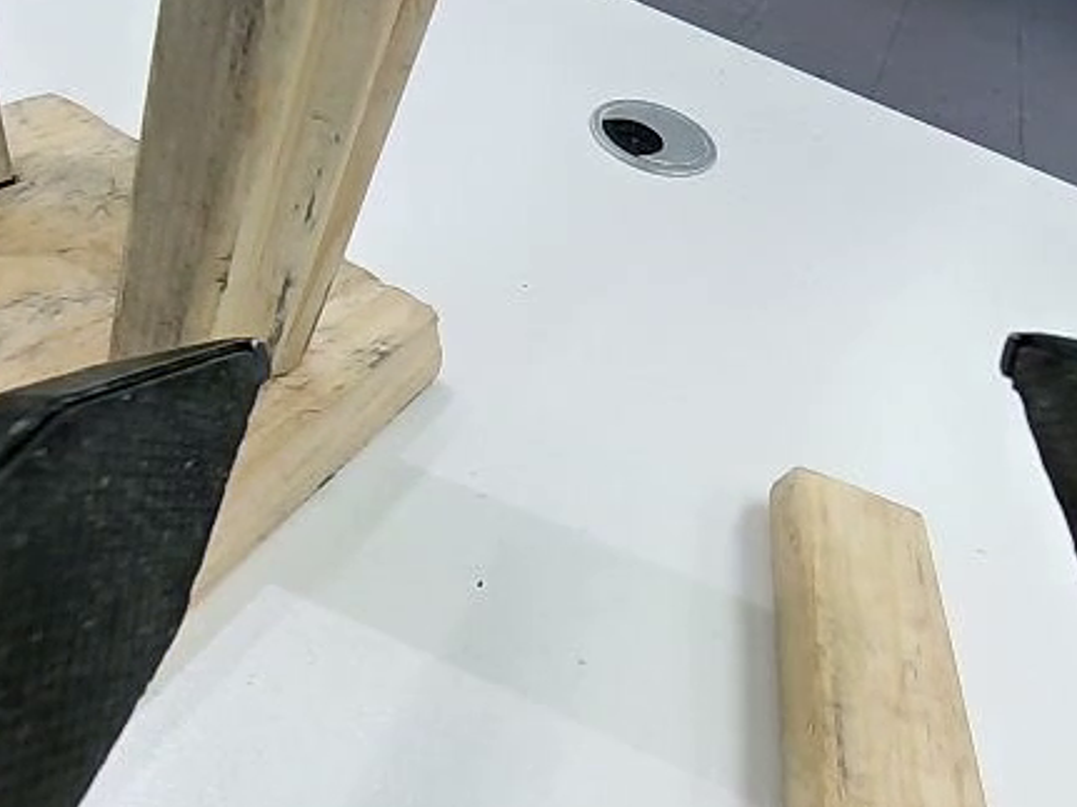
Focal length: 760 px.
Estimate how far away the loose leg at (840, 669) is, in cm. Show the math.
True size ≈ 3.8 cm
Endpoints: (777, 672), (956, 664)
Size in the image = sqrt((956 - 777)^2 + (672 - 664)^2) = 179 px
Distance = focal length * true size / size in the image = 760 * 3.8 / 179 = 16.1 cm
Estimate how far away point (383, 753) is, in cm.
14.5
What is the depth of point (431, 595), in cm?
16.9
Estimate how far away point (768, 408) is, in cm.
23.7
